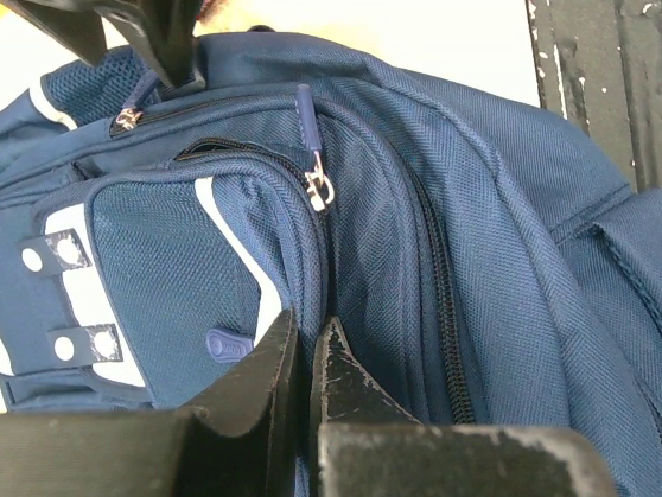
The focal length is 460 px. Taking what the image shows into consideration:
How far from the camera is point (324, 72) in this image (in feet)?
0.624

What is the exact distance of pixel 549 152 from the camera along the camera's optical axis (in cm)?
17.9

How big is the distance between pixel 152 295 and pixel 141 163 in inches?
2.52

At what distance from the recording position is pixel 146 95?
0.748ft

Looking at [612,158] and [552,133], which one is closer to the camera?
[552,133]

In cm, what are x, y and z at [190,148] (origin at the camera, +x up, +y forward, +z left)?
(3.8, 17.6, 5.4)

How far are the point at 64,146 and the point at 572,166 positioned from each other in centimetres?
25.6

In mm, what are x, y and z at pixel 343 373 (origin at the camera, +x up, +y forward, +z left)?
(-25, 94, -3)

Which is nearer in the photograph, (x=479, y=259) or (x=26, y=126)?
(x=479, y=259)

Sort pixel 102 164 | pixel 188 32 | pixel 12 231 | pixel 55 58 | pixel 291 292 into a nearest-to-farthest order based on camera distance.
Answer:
pixel 291 292, pixel 188 32, pixel 102 164, pixel 12 231, pixel 55 58

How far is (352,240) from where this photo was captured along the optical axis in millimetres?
154

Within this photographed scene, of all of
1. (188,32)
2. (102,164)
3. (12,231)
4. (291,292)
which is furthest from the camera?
(12,231)

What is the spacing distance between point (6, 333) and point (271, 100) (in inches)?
10.32

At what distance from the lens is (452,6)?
25.8 centimetres

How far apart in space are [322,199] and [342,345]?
0.052m

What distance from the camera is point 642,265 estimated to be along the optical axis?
0.163m

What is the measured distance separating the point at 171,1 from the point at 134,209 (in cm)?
8.5

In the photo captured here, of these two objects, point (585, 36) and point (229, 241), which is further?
point (585, 36)

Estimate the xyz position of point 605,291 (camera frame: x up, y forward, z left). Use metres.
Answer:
(-0.016, 0.169, -0.102)

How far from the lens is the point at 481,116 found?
0.181 meters

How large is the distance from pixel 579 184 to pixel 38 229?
0.921ft

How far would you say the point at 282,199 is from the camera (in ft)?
0.470

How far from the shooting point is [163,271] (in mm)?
191
